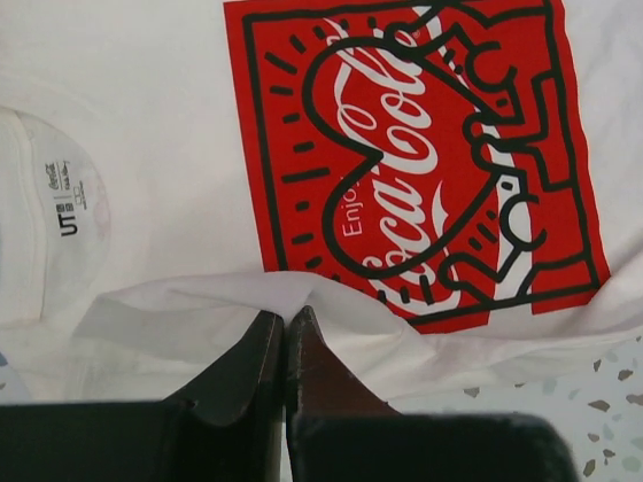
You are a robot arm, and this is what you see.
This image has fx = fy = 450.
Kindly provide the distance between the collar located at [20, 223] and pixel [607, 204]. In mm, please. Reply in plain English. About 419 mm.
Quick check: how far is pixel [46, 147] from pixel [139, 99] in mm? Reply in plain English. Best guess: 68 mm.
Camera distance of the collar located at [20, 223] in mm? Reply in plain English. It's 280 mm away.
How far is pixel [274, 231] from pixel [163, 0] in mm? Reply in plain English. Close to 174 mm.
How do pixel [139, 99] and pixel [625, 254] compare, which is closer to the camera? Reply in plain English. Pixel [139, 99] is nearer the lens.
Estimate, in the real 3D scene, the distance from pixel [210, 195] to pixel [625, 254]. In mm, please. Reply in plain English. I get 316 mm.
